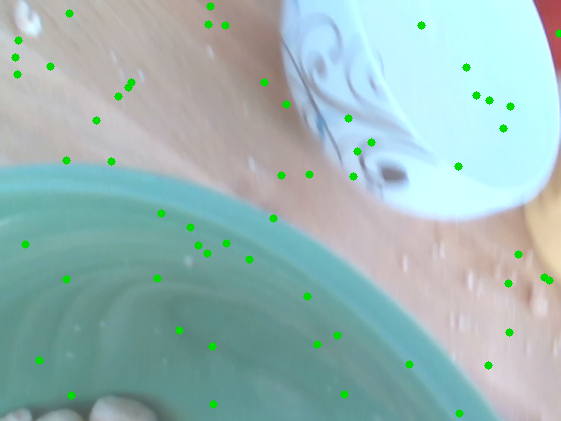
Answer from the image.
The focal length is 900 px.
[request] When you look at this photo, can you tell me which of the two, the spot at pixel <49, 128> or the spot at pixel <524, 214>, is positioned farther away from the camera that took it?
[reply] The spot at pixel <524, 214>.
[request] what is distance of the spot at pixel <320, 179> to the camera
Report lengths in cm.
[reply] 38.8 centimeters.
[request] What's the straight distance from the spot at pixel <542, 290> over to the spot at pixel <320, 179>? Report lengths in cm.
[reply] 16.2 centimeters.
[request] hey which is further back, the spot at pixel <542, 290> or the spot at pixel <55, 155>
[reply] The spot at pixel <542, 290>.
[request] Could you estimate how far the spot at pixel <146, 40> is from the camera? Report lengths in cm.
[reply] 34.3 centimeters.
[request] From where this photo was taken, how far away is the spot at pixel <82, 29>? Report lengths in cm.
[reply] 32.5 centimeters.
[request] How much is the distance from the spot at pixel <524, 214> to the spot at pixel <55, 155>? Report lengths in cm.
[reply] 27.6 centimeters.
